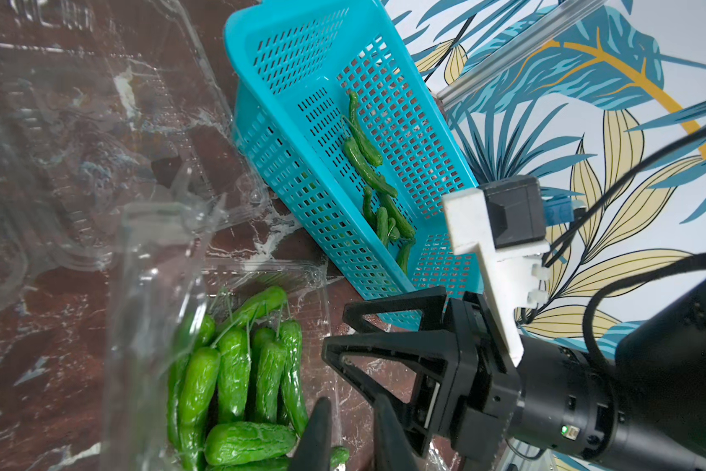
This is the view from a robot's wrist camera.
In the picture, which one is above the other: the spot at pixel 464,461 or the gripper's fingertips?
the gripper's fingertips
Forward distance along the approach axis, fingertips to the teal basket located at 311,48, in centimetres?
32 centimetres
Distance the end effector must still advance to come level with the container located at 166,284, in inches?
5 inches
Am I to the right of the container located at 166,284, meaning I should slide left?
yes
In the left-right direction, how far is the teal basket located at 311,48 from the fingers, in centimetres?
4 centimetres left
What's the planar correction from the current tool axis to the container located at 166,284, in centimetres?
14 centimetres left, 4 centimetres down
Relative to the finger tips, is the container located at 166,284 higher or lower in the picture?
higher
